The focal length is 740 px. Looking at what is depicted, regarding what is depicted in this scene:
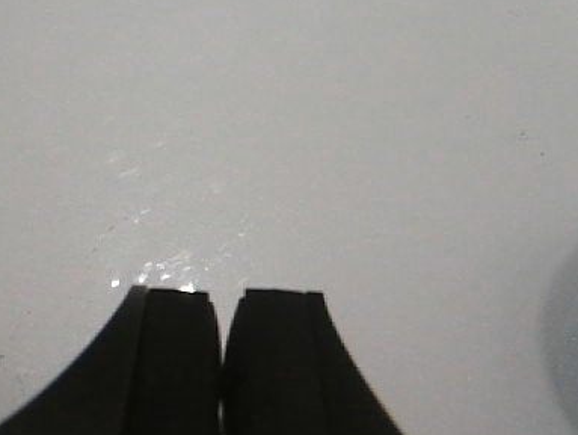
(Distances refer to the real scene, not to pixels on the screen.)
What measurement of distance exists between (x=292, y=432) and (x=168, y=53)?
0.493m

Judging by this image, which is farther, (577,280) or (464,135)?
(464,135)

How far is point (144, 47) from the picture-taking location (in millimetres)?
552

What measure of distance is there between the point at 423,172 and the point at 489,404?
0.493 feet

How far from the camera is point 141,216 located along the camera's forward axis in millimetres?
462

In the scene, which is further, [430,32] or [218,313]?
[430,32]

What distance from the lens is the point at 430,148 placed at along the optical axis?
49.1 cm

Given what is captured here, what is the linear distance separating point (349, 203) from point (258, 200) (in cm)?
5.7

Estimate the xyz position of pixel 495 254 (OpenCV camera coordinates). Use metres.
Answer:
(0.119, 0.021, 0.445)

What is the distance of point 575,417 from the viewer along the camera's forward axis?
391mm

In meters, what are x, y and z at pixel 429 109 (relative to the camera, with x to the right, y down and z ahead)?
(0.095, -0.074, 0.511)

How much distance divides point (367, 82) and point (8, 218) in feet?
0.858

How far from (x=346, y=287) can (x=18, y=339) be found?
18.9cm

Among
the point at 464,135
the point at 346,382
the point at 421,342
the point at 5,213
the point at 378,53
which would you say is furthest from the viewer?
the point at 378,53

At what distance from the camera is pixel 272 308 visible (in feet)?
0.367

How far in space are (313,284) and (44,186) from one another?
189 mm

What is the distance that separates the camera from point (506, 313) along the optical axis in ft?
1.389

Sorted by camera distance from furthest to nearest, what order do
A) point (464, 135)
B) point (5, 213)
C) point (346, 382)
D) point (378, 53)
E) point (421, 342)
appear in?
point (378, 53)
point (464, 135)
point (5, 213)
point (421, 342)
point (346, 382)

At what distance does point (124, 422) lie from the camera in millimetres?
81

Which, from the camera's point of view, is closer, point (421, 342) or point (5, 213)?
point (421, 342)

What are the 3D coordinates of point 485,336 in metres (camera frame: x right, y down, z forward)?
(0.105, 0.063, 0.416)

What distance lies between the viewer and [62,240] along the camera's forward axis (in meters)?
0.452

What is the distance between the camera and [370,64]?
0.537 meters
